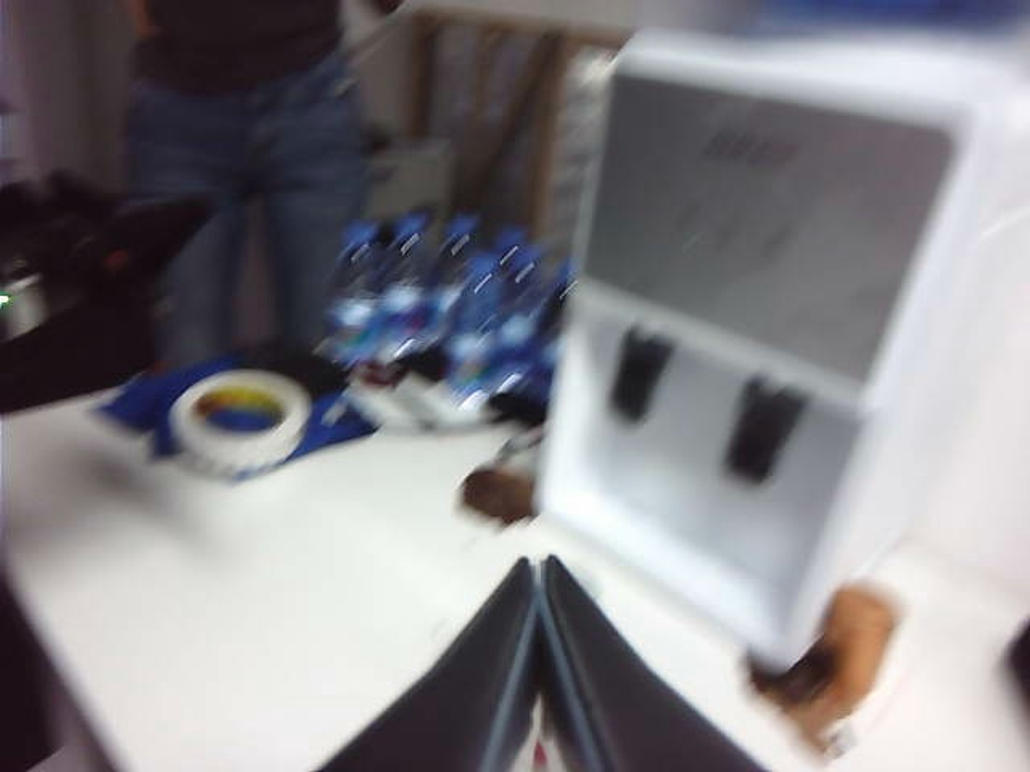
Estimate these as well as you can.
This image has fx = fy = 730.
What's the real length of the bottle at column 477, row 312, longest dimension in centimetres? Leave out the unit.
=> 18.0
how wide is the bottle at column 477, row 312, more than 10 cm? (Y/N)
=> N
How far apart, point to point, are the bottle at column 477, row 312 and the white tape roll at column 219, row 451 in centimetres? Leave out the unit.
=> 31.3
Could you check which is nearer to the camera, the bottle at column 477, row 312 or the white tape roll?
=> white tape roll
